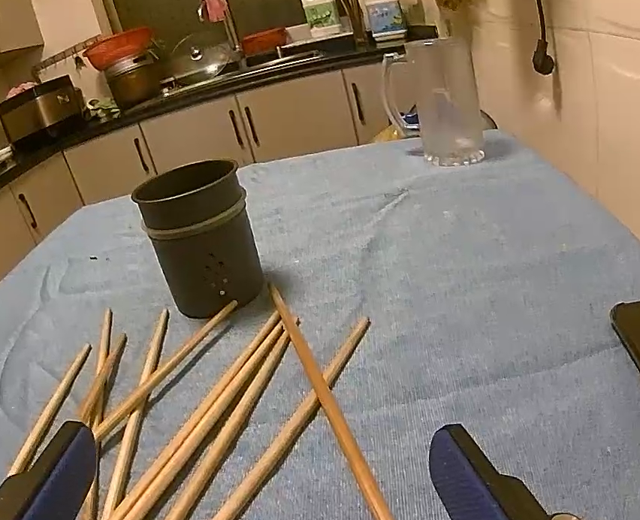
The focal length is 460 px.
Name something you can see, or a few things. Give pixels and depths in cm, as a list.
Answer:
- blue-clothed tabletop [496, 306]: 29.0 cm
- holder [199, 250]: 31.5 cm
- jug [446, 104]: 51.0 cm
- chopsticks [206, 468]: 20.7 cm

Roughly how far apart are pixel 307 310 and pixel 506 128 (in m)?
0.861

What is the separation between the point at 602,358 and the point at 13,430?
1.261ft

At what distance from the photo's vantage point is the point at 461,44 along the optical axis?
476mm

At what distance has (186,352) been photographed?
291 millimetres

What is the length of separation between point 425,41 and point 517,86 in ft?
1.529

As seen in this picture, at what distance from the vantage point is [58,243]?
0.579 meters

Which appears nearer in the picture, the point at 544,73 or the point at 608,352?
the point at 608,352

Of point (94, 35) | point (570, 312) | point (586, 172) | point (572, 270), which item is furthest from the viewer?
point (94, 35)

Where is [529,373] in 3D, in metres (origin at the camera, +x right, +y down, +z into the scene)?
(0.117, 0.060, 0.231)

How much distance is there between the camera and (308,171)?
1.996 ft

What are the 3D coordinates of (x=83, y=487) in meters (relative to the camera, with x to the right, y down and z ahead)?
(-0.055, 0.053, 0.088)

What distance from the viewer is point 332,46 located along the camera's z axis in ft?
6.038

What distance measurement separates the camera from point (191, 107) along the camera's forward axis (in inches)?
59.21

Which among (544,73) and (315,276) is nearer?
(315,276)

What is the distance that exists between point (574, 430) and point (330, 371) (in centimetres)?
14.1

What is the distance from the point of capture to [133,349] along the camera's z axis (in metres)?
0.320

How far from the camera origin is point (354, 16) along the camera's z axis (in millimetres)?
1738
